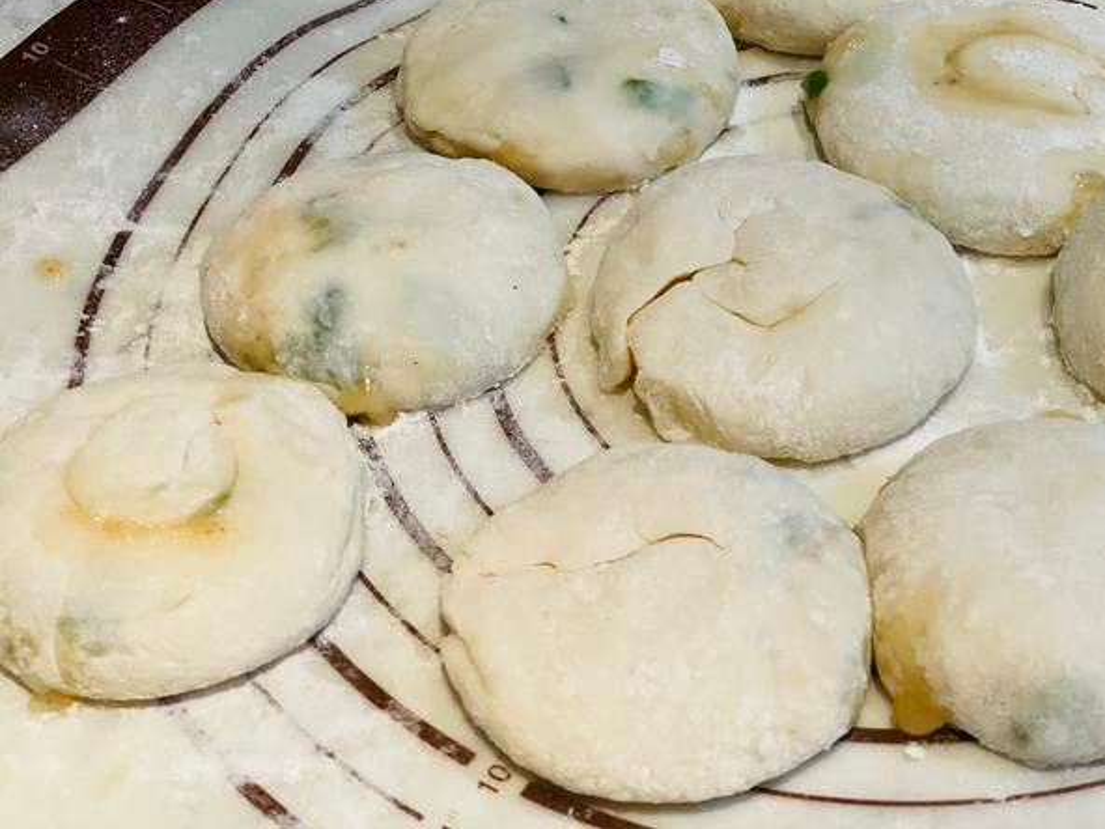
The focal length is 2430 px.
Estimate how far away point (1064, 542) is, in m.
0.461
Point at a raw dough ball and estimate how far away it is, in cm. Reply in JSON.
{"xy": [661, 624], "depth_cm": 45.1}
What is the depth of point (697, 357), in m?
0.503
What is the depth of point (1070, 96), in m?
0.552
